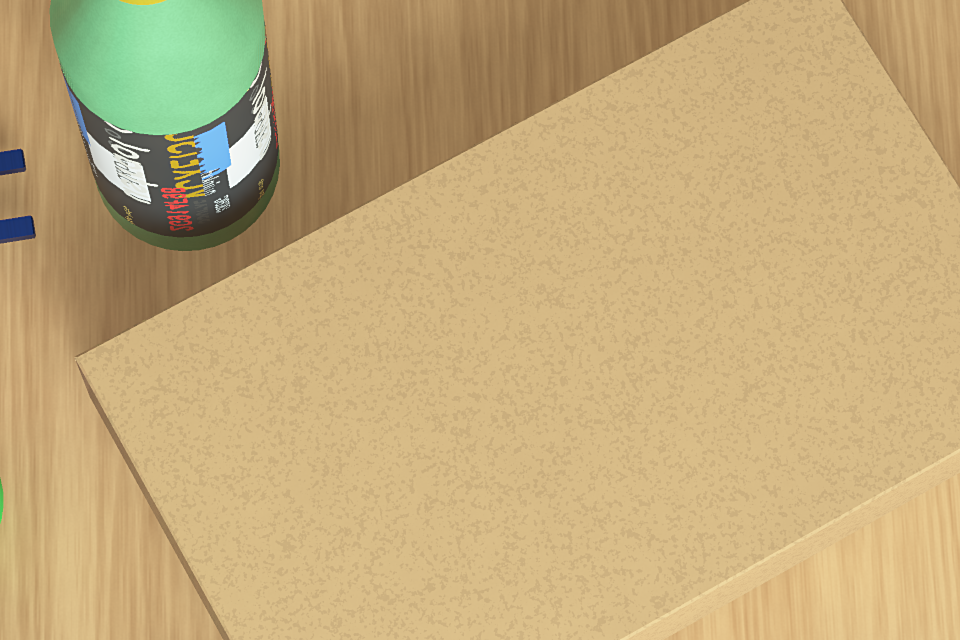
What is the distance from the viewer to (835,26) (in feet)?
3.135

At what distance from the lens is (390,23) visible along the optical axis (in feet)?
3.300

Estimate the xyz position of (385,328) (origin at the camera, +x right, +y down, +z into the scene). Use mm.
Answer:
(-28, 2, 927)

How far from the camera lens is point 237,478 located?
0.914 metres

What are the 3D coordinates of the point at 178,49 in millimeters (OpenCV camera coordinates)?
(-81, -72, 841)

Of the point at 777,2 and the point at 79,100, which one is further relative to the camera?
the point at 777,2

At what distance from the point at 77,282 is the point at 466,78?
0.456 ft

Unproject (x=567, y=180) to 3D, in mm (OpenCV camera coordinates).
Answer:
(26, -42, 940)

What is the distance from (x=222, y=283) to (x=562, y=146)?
0.110 m

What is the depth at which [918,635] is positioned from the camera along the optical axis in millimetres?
957

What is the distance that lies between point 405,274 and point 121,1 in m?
0.145

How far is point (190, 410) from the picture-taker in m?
0.919

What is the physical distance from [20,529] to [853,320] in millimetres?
260

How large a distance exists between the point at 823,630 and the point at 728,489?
0.069 m

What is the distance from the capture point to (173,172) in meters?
0.908

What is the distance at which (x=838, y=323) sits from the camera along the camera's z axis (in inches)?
36.63

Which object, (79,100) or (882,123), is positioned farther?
(882,123)

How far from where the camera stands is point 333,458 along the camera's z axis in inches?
36.06

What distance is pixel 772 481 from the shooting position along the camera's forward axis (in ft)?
3.009

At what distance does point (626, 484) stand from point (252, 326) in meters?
0.119
